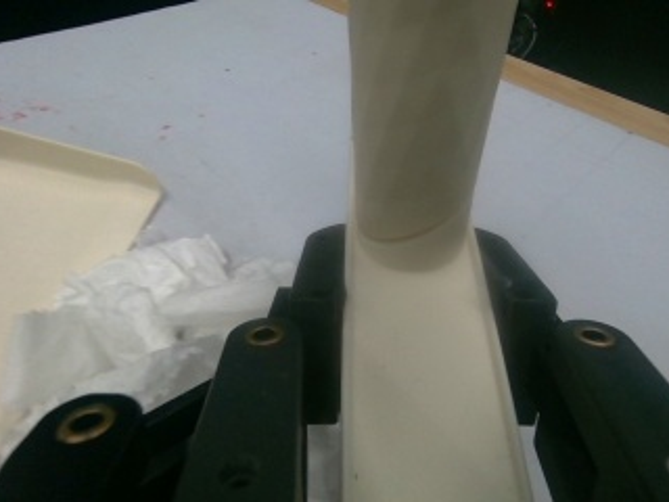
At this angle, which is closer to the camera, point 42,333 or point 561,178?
point 42,333

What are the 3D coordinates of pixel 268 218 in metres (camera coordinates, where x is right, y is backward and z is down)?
(-0.032, -0.226, -0.016)

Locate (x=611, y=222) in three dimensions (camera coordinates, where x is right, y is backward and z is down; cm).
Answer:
(14.7, -23.0, -1.5)

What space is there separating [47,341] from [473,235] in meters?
0.115

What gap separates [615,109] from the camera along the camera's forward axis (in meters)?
0.359

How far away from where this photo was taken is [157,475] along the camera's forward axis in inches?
2.44

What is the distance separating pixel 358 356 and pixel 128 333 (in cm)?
8.7

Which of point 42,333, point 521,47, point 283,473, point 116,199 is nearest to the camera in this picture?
point 283,473

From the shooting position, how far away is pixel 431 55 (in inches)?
2.62

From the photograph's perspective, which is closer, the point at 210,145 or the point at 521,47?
the point at 210,145

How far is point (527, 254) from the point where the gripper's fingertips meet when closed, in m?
0.126

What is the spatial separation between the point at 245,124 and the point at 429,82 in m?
0.235

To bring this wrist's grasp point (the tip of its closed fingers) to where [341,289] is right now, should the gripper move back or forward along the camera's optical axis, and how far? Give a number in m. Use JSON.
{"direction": "back", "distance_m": 0.027}

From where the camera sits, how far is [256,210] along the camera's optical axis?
23.0 cm

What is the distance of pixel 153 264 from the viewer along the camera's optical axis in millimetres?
183

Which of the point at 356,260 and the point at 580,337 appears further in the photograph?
the point at 356,260

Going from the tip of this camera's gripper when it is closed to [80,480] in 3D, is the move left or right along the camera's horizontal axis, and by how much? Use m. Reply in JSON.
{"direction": "left", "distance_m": 0.044}

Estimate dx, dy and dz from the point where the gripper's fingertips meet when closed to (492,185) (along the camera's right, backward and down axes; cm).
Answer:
(7.3, -13.9, -4.4)

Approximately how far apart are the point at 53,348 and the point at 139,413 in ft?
0.273

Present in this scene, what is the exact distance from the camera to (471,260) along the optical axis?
92mm

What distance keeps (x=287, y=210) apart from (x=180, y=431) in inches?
6.68

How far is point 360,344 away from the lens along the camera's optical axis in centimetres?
8.1

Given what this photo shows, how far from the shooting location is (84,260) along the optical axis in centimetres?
20.5

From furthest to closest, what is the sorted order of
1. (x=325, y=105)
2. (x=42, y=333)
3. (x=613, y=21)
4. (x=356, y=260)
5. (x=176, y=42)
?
(x=613, y=21) → (x=176, y=42) → (x=325, y=105) → (x=42, y=333) → (x=356, y=260)

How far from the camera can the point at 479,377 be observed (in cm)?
7.4

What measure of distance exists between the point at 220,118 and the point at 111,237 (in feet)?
0.372

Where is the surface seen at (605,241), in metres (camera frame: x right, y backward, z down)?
(0.137, -0.220, -0.005)
